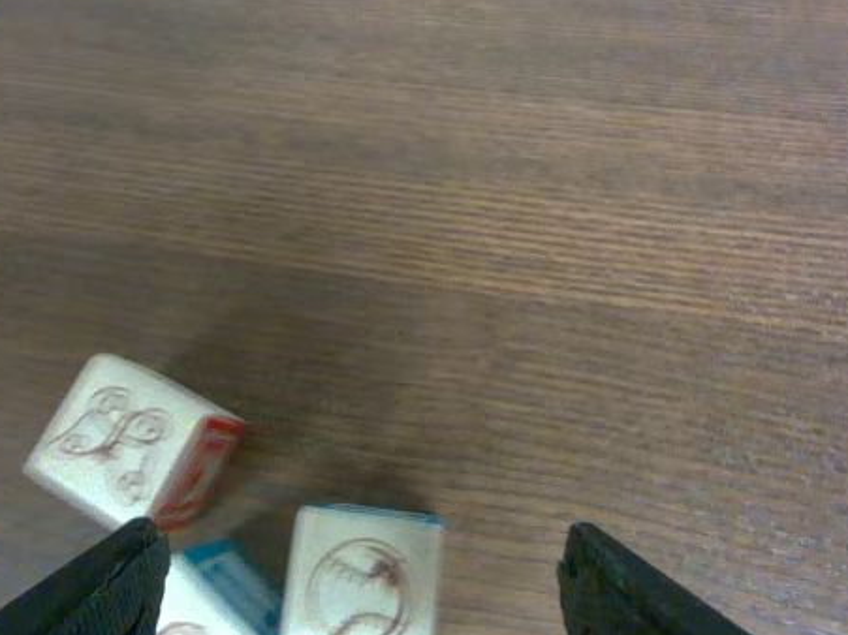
* **forward gap from fingertips along the gripper's pointing direction to the block @ (136,444) (inches):** 1.5
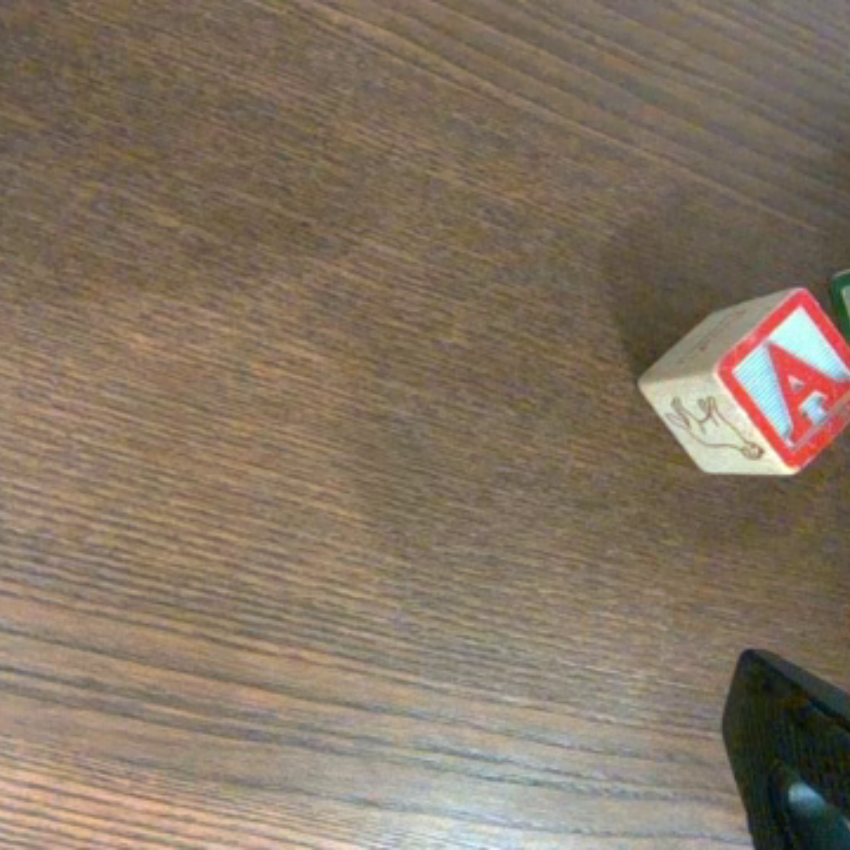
* **forward gap from fingertips along the gripper's pointing direction to the block @ (756,388) (inches):** 3.0
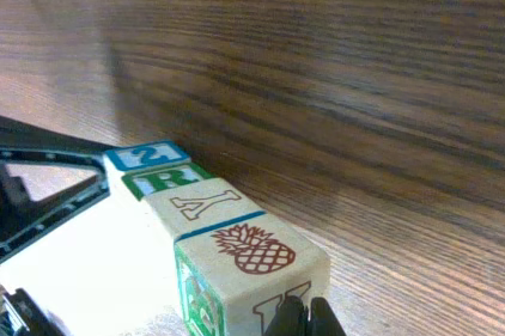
* **forward gap from fingertips along the gripper's pointing direction to the green-faced block @ (145,182) (inches):** 2.2
